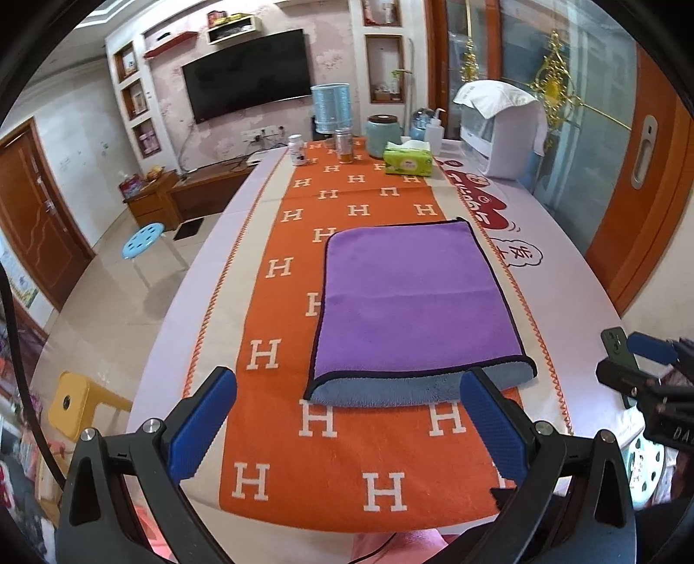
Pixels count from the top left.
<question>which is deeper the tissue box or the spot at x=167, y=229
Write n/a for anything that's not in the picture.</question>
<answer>the spot at x=167, y=229</answer>
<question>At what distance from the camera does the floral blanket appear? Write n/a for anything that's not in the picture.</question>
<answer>n/a</answer>
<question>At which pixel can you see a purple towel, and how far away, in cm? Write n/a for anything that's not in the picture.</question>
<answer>x=407, y=294, 40 centimetres</answer>
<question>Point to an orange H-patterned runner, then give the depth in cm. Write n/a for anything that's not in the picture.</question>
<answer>x=277, y=268, 47 centimetres</answer>
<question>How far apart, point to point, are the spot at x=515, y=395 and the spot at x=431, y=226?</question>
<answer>36 centimetres</answer>
